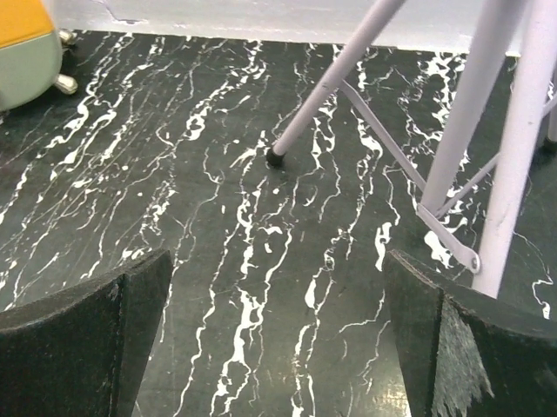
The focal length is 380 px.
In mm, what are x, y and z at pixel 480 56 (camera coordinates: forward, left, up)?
(197, -109, 81)

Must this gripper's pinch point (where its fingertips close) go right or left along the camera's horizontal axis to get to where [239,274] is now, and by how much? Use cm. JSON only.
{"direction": "left", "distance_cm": 3.6}

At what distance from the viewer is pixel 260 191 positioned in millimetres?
411

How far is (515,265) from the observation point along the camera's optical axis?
329 millimetres

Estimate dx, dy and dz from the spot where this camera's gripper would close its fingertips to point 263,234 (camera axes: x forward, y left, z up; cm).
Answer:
(23.4, 1.4, -0.8)

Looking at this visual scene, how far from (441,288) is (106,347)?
0.089 m

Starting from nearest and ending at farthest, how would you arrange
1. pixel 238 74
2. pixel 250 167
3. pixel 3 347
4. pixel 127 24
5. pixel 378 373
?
pixel 3 347, pixel 378 373, pixel 250 167, pixel 238 74, pixel 127 24

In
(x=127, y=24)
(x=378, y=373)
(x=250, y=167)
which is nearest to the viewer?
(x=378, y=373)

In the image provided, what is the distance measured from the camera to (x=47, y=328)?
76mm

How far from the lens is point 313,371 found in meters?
0.308

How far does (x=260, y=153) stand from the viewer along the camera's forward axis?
441mm

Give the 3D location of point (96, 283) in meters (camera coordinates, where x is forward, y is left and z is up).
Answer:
(0.106, 0.051, -0.021)

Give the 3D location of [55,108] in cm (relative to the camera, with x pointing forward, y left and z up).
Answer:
(53.5, 31.0, 13.9)

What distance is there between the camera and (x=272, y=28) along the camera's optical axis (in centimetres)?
55.4

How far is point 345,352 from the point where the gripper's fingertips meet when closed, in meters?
0.200

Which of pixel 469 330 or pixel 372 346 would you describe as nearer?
pixel 469 330

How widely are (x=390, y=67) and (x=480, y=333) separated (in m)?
0.480

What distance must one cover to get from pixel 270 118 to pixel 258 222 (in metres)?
0.148

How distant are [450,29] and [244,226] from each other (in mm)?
376

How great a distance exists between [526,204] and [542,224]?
0.024 meters

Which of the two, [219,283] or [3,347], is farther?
[219,283]

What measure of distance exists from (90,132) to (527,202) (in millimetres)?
517

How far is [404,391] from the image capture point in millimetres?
290

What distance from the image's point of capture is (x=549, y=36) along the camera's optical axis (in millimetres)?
142

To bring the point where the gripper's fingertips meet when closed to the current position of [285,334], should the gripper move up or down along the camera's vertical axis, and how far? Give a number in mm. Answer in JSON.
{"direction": "down", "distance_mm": 91}

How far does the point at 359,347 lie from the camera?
1.024 ft

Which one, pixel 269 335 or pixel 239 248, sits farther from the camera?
pixel 239 248
